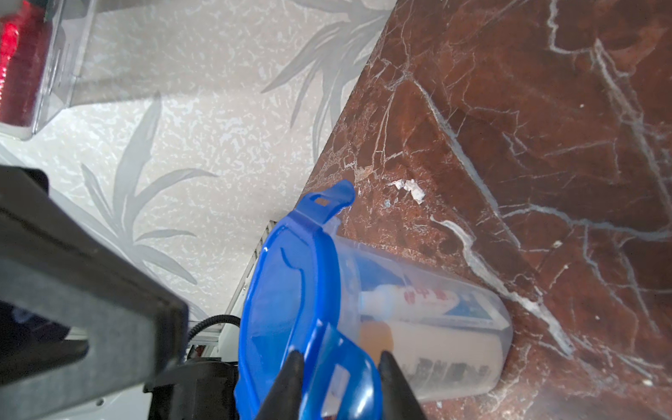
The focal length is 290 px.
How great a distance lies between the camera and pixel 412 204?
278mm

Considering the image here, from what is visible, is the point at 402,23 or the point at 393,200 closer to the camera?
the point at 393,200

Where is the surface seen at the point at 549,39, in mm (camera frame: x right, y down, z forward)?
(158, -117, 205)

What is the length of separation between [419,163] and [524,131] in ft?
0.316

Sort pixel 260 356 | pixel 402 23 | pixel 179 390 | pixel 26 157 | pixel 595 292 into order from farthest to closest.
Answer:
pixel 26 157 → pixel 402 23 → pixel 179 390 → pixel 595 292 → pixel 260 356

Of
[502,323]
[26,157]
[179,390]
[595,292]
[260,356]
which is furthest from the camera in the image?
[26,157]

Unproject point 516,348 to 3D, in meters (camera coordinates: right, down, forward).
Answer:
(0.111, 0.079, 0.178)

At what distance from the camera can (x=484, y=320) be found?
166 millimetres

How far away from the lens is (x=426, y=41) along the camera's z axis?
32.2cm

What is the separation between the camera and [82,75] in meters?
0.383

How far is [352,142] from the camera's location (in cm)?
40.1

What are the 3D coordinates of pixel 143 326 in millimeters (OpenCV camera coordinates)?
(-42, 24, 64)

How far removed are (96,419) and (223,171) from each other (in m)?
0.347

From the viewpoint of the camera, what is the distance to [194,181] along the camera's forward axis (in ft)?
1.653

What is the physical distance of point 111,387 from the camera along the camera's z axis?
64 millimetres

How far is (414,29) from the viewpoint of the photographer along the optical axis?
344 mm

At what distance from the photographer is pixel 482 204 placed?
0.717 feet

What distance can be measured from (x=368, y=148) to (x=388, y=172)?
5.7cm

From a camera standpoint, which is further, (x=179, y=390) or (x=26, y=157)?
(x=26, y=157)

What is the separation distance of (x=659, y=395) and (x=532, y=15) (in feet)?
0.788

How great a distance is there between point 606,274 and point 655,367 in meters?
0.040

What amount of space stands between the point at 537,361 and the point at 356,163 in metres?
0.267

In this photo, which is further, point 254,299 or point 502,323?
point 502,323
